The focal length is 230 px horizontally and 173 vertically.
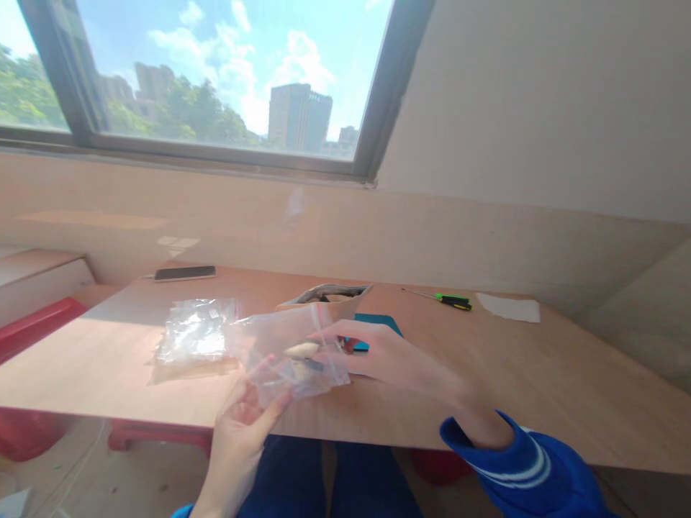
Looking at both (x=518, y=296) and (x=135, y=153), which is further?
(x=518, y=296)

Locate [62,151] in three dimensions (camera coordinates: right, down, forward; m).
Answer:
(-0.727, -0.371, 0.480)

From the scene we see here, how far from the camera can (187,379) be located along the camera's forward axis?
13.14 inches

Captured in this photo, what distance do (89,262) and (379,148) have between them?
39.29 inches

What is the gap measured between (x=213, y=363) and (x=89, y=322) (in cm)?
29.8

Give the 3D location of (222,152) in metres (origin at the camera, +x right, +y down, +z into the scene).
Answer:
(-0.303, -0.348, 0.525)

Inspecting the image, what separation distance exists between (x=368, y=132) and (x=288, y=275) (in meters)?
0.547

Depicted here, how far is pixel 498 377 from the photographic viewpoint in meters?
0.486

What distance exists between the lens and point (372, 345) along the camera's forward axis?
0.764 feet

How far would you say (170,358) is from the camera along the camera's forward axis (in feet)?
1.114

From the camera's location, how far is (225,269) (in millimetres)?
675

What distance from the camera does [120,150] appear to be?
492 millimetres

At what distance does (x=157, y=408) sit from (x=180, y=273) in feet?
1.477

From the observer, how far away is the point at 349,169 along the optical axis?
1.958ft

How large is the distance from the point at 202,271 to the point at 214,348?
36.7cm

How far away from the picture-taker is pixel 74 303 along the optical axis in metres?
0.581

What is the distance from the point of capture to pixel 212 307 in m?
0.449

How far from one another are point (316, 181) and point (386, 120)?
0.742 feet

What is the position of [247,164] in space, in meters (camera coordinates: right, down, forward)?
(-0.248, -0.318, 0.550)

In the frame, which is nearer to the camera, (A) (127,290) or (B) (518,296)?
(A) (127,290)
